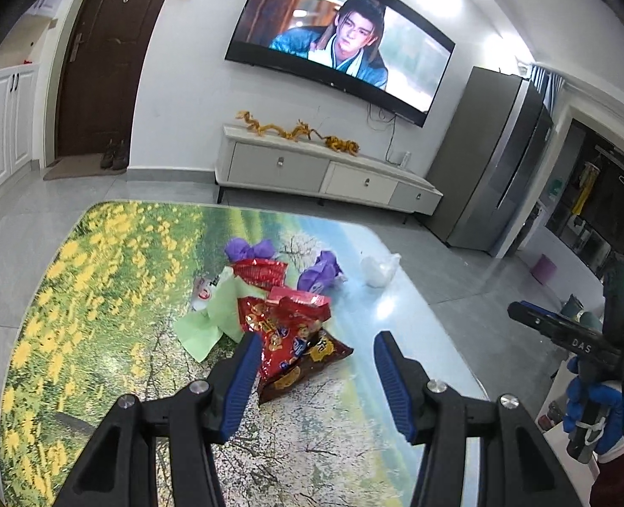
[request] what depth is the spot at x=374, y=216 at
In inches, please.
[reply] Somewhere near 78.5 inches.
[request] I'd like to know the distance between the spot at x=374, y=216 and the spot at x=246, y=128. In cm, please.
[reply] About 115.4 centimeters, straight-line.
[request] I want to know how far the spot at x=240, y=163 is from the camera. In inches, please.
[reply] About 51.8 inches.
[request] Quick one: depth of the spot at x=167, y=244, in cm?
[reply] 32.8 centimeters from the camera.
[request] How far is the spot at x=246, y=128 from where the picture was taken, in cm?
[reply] It's 140.1 centimeters away.
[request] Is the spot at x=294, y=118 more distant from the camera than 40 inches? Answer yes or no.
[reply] Yes.
